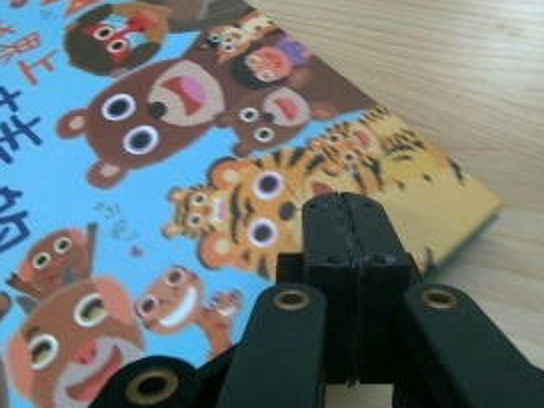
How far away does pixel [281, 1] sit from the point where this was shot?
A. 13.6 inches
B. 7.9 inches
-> B
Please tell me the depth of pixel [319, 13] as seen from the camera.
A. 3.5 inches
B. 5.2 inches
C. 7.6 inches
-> C
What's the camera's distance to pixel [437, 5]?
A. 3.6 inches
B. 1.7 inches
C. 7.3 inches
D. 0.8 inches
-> C
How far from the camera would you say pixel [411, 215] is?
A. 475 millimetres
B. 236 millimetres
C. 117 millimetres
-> C
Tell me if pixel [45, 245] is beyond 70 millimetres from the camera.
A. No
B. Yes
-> B
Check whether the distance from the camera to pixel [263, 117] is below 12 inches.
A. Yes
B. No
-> A
